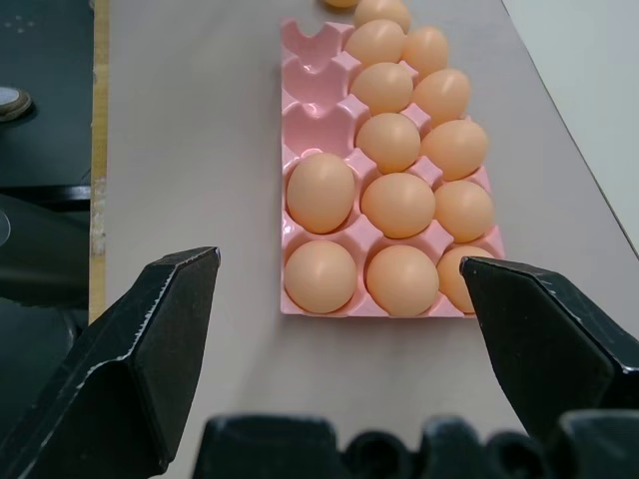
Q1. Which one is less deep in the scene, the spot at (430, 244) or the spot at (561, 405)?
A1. The spot at (561, 405).

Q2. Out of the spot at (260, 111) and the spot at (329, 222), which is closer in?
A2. The spot at (329, 222).

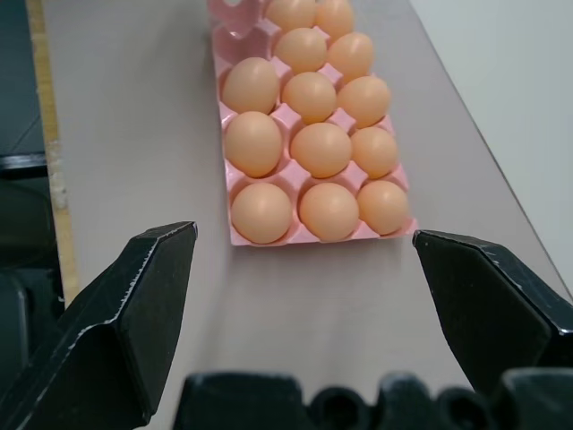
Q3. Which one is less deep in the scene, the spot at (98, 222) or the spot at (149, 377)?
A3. The spot at (149, 377).

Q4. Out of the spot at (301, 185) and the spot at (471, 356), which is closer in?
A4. The spot at (471, 356).

